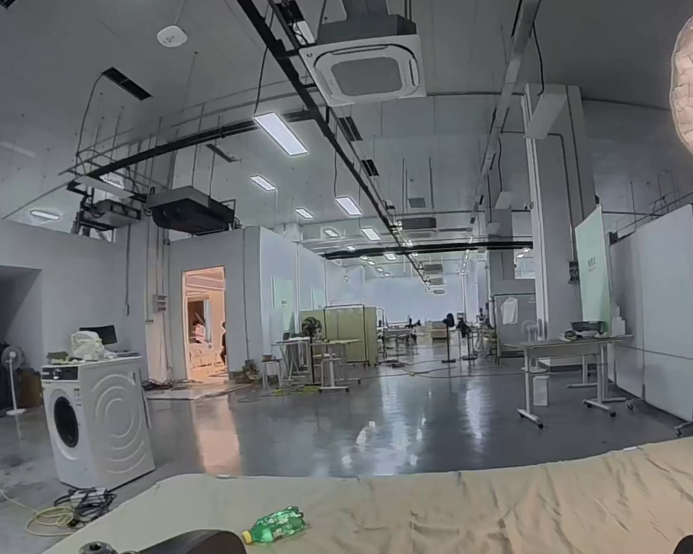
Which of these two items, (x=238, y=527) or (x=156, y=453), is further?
(x=156, y=453)

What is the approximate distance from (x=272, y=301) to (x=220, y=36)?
4684 millimetres

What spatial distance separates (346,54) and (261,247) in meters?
4.776

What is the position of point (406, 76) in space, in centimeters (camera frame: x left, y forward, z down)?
(-45.6, 347.7, -193.5)

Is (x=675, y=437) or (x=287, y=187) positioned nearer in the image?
(x=675, y=437)

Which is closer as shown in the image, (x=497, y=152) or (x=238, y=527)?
(x=238, y=527)

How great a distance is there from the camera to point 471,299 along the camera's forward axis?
7302 mm

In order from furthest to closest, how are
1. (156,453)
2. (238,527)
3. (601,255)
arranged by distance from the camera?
(601,255)
(156,453)
(238,527)

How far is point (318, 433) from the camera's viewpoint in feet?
11.657

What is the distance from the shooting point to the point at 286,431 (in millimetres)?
3771

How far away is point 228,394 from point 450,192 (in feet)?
19.413

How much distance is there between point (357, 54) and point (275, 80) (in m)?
3.291

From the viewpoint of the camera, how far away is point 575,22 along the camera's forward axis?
4272 mm

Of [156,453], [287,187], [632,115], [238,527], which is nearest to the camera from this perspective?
[238,527]

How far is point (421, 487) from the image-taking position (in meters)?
1.002

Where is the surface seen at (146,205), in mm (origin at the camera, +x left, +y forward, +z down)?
(3740, 6819, -1403)

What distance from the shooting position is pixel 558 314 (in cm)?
545.3

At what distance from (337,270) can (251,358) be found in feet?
8.259

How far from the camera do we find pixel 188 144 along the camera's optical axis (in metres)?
5.338

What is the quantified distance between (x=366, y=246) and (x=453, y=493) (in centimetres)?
735.1

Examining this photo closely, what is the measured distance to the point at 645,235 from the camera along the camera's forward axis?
9.691 feet

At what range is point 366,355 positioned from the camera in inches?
280.36

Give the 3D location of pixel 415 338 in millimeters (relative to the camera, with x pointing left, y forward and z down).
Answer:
(-1285, 7229, 1146)
